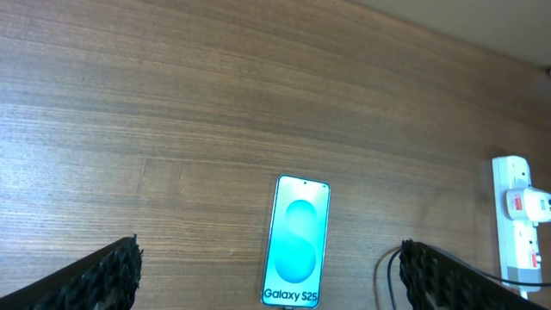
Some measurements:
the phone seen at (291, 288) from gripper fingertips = 25 centimeters
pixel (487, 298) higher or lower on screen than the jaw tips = lower
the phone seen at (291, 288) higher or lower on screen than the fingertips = lower
